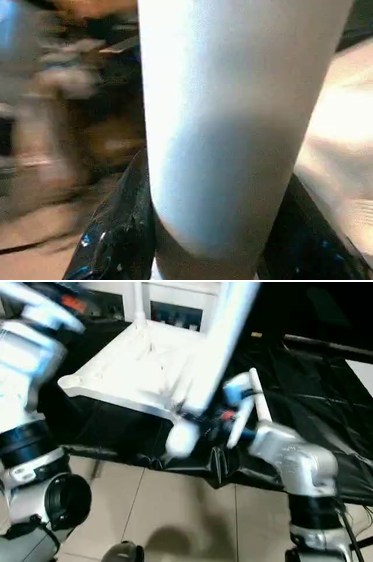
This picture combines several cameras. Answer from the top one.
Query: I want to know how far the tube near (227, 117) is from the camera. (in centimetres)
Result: 5.4cm.
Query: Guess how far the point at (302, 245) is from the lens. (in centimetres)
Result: 6.5cm.
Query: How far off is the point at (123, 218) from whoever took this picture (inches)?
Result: 2.5in.
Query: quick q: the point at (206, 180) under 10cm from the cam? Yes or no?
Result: Yes.
